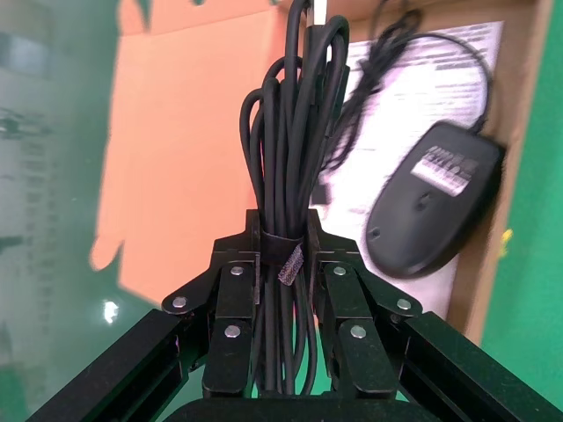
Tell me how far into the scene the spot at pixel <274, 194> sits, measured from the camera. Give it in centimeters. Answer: About 15.0 centimeters
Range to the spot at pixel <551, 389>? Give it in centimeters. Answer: About 22.0 centimeters
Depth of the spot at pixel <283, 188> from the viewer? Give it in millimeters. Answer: About 148 millimeters
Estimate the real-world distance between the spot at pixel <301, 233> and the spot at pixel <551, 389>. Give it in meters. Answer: About 0.182 meters
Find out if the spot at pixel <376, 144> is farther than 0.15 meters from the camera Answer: Yes
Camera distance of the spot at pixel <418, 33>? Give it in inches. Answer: About 10.1 inches
